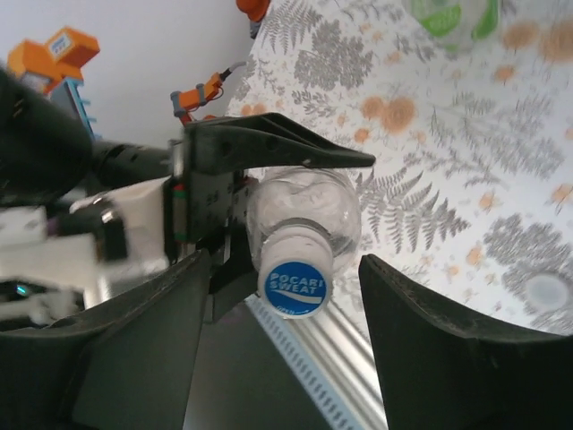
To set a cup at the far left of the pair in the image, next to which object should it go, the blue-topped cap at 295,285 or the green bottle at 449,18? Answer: the blue-topped cap
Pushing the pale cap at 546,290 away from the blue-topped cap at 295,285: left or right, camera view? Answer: right
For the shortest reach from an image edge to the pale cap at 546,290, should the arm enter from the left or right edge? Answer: right
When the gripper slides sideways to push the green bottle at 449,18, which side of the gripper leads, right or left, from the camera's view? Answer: right
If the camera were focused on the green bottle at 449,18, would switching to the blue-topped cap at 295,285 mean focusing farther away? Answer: no
